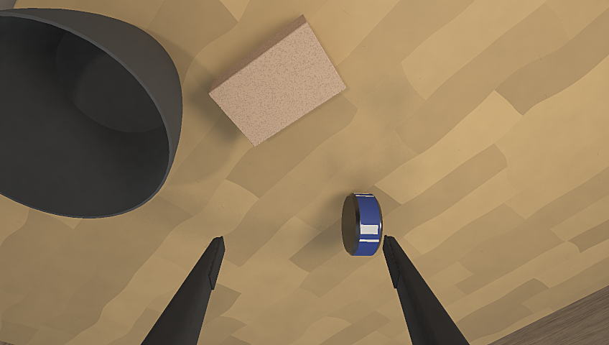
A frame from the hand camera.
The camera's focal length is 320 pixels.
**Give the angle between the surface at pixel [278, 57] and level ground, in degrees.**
Approximately 0°

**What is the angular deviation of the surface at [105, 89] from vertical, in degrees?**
Approximately 90°

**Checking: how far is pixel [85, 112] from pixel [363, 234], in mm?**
Approximately 354 mm

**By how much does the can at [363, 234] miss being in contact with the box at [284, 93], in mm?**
Approximately 140 mm

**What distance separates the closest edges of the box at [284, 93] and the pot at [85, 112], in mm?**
Approximately 25 mm

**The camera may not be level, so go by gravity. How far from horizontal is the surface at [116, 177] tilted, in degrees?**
Approximately 81°

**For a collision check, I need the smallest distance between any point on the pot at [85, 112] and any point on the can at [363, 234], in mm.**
Approximately 225 mm

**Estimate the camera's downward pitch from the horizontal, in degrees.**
Approximately 56°

